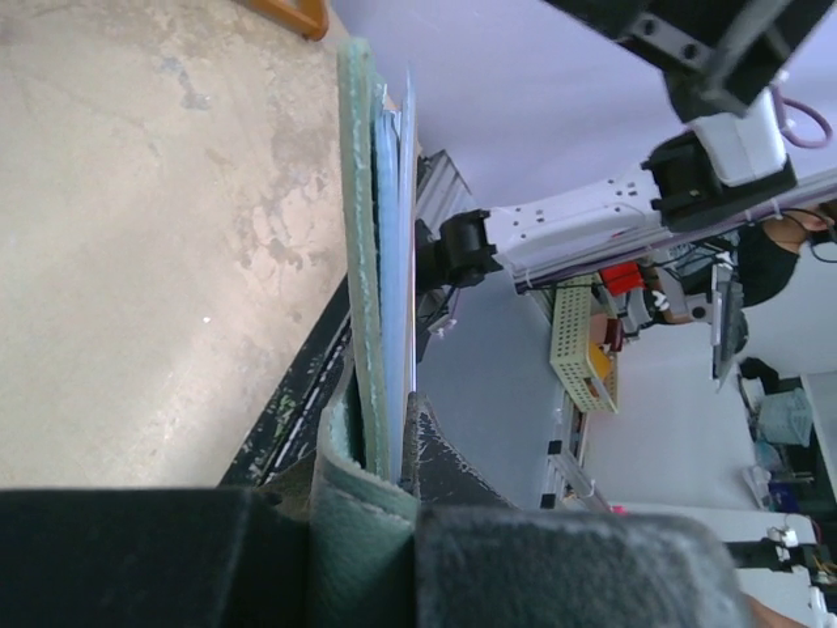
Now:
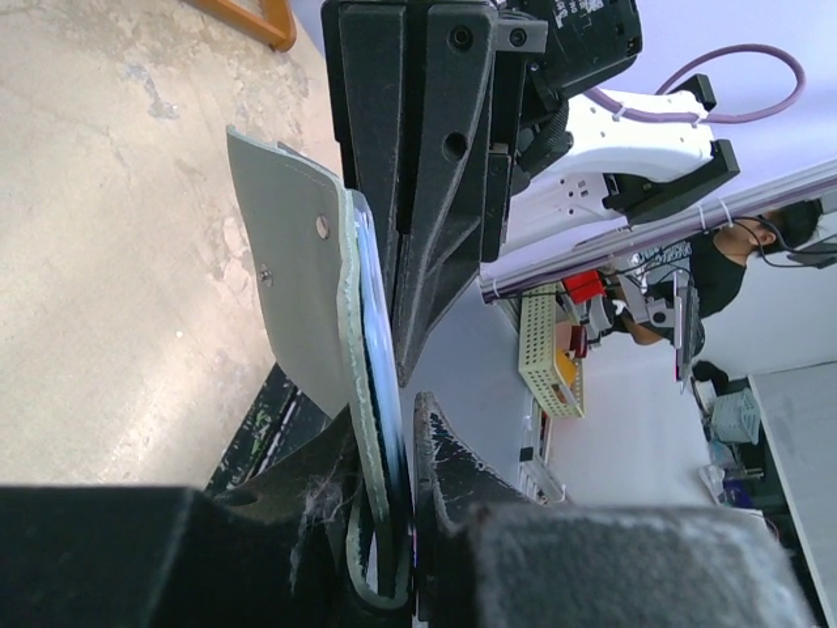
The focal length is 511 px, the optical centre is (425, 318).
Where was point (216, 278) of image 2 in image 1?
[243, 265]
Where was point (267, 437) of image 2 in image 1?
[290, 421]
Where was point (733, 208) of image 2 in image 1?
[781, 200]
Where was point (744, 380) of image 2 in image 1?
[796, 379]
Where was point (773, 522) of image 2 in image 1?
[820, 528]
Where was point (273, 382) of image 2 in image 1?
[298, 368]
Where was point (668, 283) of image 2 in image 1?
[706, 275]
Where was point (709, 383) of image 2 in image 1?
[757, 381]
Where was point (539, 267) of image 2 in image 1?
[574, 258]
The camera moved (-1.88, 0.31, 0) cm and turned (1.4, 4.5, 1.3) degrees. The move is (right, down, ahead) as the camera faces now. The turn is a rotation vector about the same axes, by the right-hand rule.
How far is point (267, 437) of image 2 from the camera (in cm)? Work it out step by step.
Same point in image 1: (290, 421)
Lens distortion: small
With the camera's turn undone = (290, 421) rotated by (-1.4, -4.5, -1.3) degrees = (248, 440)
Shift in x = 248 − 267 = -19 px
Pixels from centre = 248 − 425 = -177 px
Depth = (focal length × move right − pixels from centre × move ahead) / shift = (511 × (-1.88) − (-177) × 0) / (-19) = (-960.68 − 0) / (-19) = -960.68 / (-19) = 50.6 cm
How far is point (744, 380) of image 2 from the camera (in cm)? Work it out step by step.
Same point in image 1: (796, 379)
Lens distortion: small
With the camera's turn undone = (796, 379) rotated by (-1.4, -4.5, -1.3) degrees = (740, 381)
Shift in x = 740 − 744 = -4 px, too small to triangulate
Depth by eye ≈ 324.1 cm
